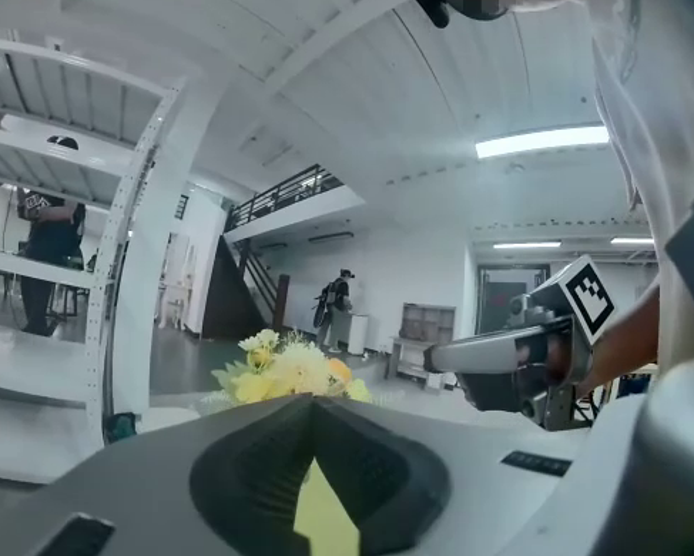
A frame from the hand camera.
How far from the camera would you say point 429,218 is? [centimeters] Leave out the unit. 380.8
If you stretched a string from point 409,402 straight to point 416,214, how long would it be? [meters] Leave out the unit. 3.014
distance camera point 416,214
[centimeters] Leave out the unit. 374.4
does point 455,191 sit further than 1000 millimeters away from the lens Yes
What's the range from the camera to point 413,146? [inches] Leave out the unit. 87.0
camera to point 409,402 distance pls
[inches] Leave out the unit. 97.8
